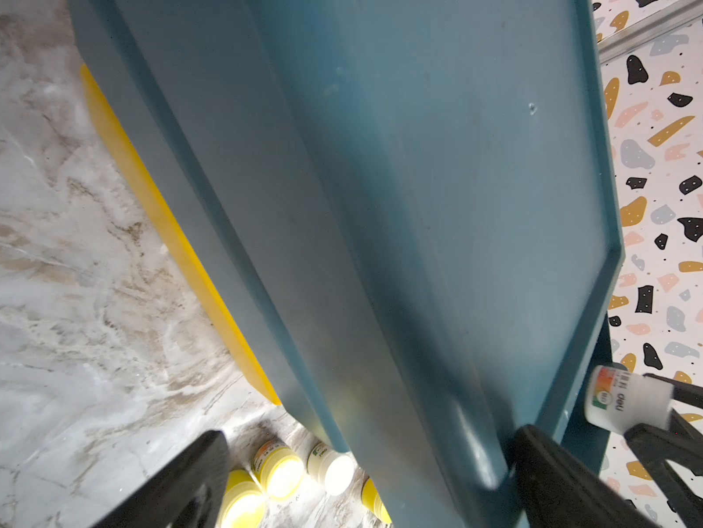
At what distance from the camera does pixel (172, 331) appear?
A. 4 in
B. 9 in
B. 9 in
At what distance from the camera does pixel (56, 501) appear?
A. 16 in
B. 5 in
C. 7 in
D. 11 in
C. 7 in
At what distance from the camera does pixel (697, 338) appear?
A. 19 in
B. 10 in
A. 19 in
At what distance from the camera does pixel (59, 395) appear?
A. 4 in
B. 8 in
B. 8 in
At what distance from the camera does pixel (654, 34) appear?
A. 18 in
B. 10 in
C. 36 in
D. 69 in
A. 18 in
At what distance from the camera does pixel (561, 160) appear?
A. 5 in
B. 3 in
A. 5 in
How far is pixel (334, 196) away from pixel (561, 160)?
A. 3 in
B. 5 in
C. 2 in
B. 5 in
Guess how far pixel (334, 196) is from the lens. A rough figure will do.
2 in
